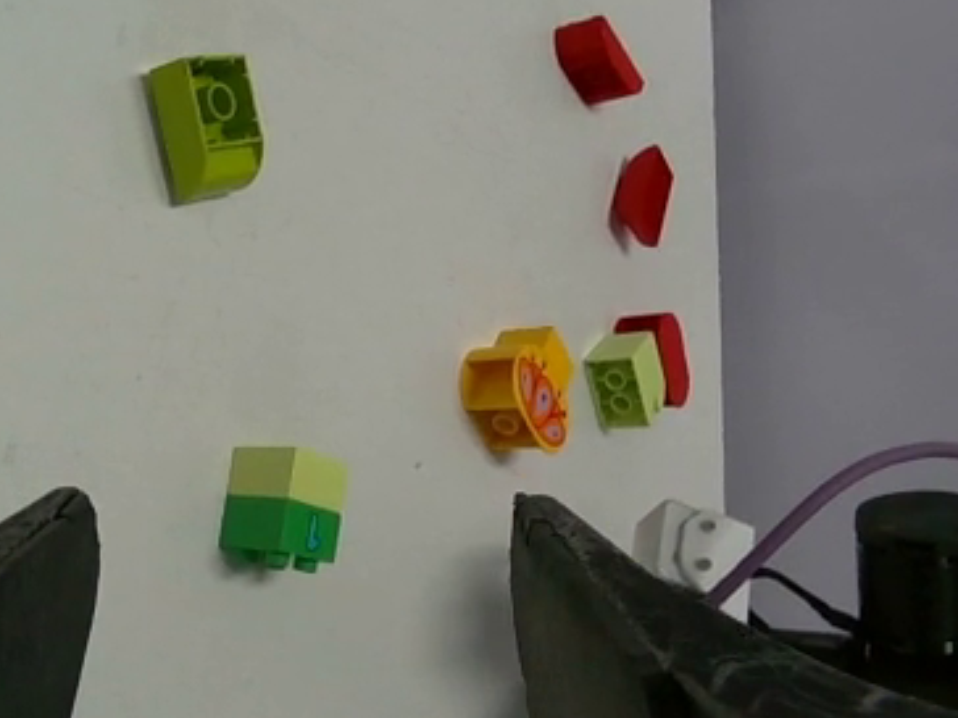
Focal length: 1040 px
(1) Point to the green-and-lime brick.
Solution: x=282, y=506
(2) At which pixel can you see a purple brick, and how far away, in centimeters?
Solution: Not visible
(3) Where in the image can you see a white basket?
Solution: Not visible
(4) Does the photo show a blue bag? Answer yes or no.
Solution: No
